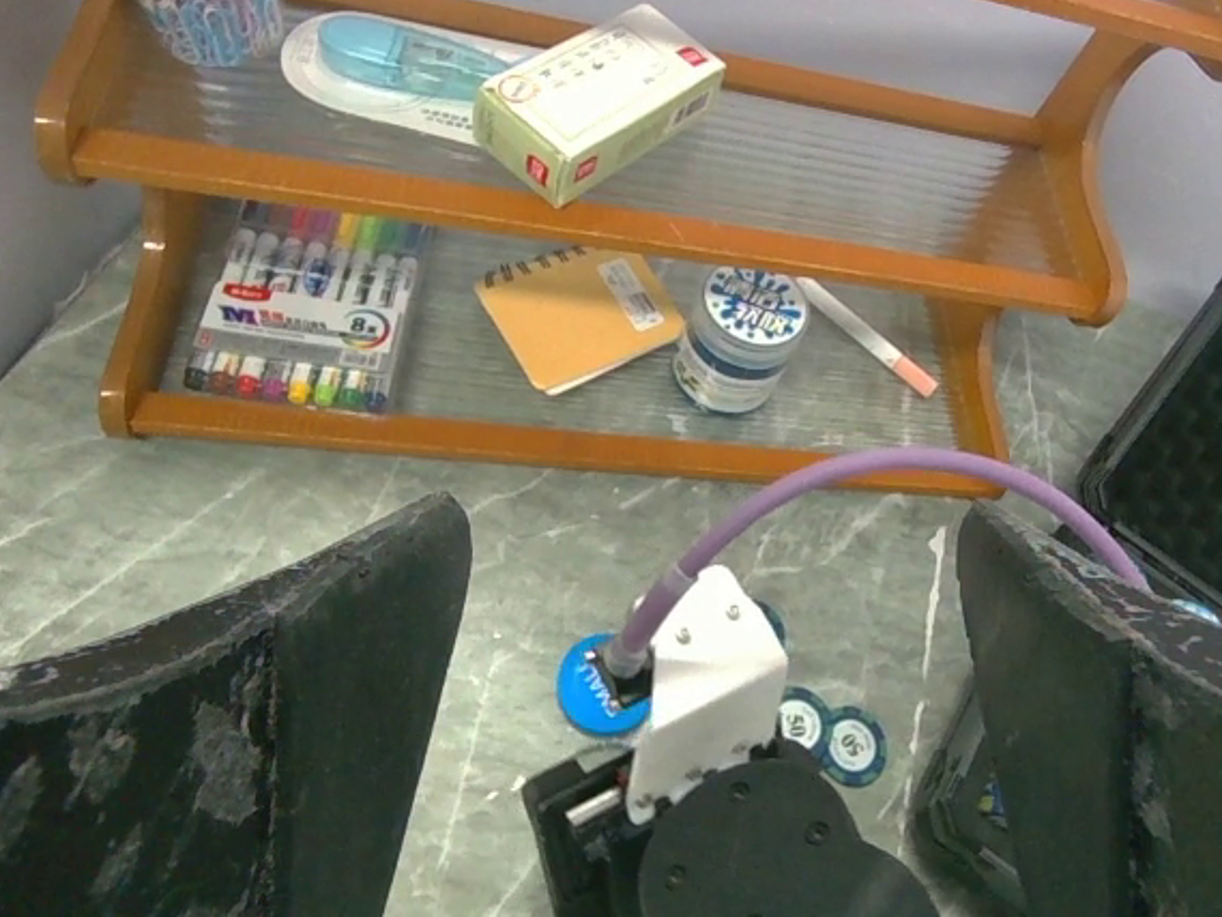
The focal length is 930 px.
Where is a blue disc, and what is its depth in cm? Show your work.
Location: (583, 711)
Opposite edges: (572, 647), (621, 733)
Apparent size = √((621 − 572)² + (733 − 647)²) = 99 px
True size ≈ 4.9 cm
Depth = focal length × true size ÷ apparent size = 930 × 4.9 ÷ 99 = 46.0 cm
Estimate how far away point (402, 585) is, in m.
0.120
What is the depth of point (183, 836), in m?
0.074
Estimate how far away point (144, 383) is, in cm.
45.1
